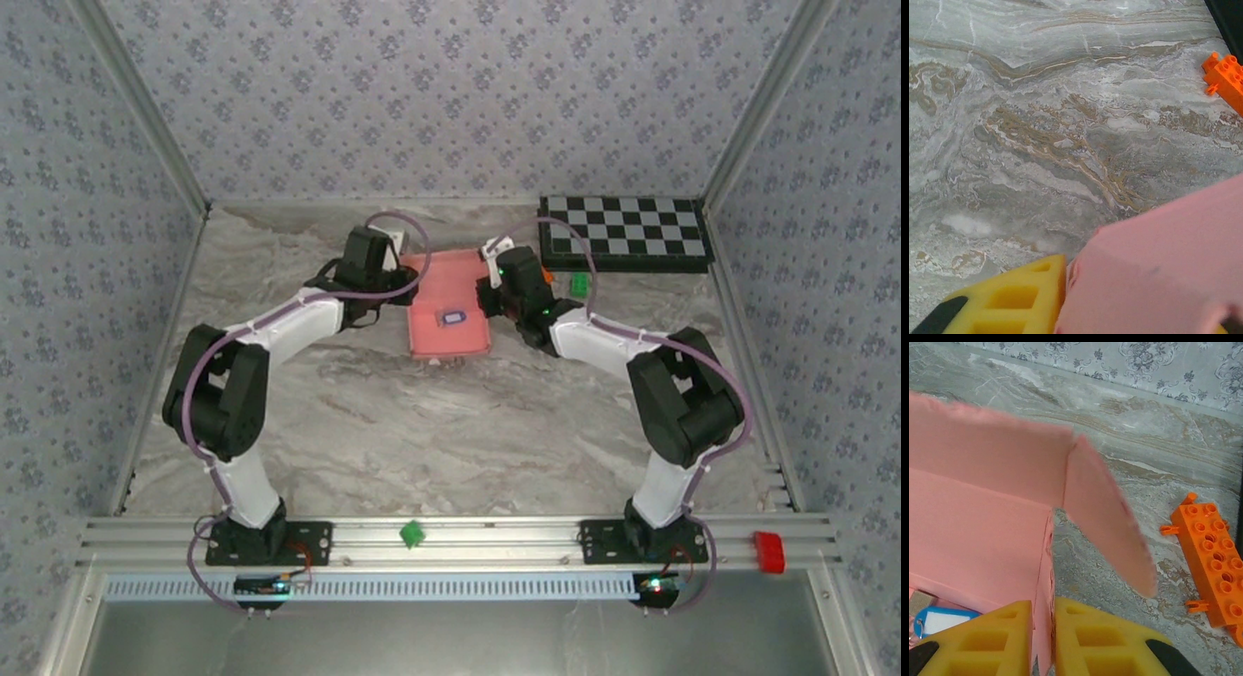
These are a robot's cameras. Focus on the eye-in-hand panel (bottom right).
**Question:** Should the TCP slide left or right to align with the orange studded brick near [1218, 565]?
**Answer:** right

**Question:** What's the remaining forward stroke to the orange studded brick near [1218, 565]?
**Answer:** 95 mm

